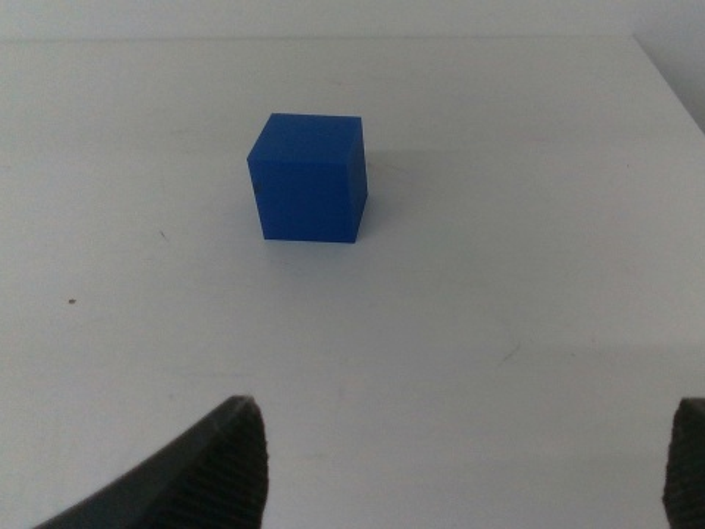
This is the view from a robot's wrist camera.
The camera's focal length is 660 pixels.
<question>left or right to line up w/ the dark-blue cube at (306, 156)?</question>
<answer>left</answer>
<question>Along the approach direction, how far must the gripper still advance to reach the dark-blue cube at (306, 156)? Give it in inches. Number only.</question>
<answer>9.3</answer>
